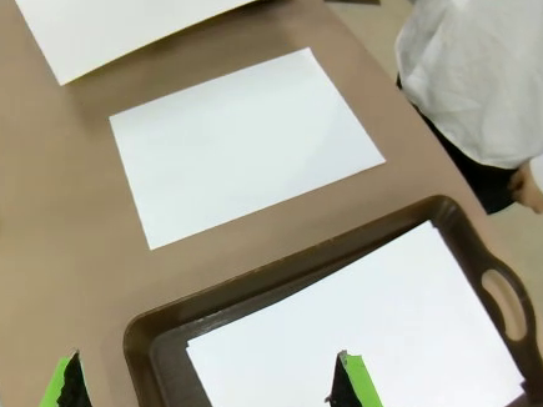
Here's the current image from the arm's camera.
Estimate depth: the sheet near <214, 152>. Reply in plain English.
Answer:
54.3 cm from the camera.
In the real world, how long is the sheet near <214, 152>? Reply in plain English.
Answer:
Probably 29.5 cm.
